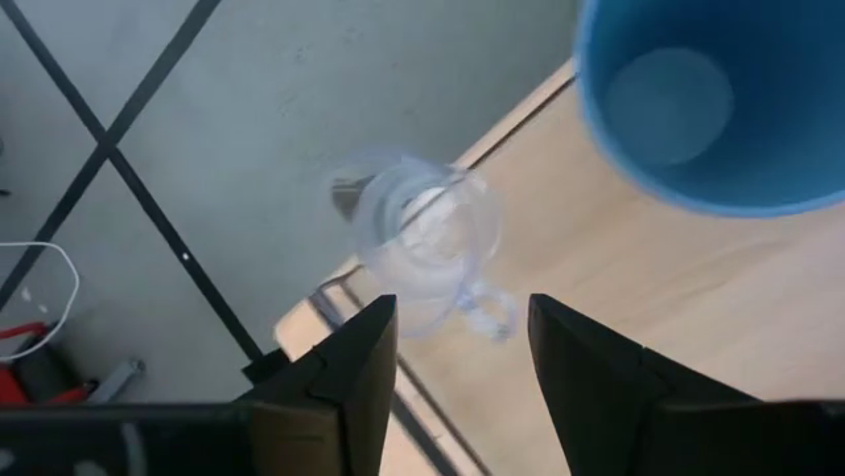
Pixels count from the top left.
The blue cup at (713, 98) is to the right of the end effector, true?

Yes.

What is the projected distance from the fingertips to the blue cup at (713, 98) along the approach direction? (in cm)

10 cm.

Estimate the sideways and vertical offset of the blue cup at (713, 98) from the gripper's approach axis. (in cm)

Right: 12 cm, then up: 5 cm.

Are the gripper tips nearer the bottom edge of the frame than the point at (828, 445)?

No.

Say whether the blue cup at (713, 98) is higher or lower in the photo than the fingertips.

Higher.

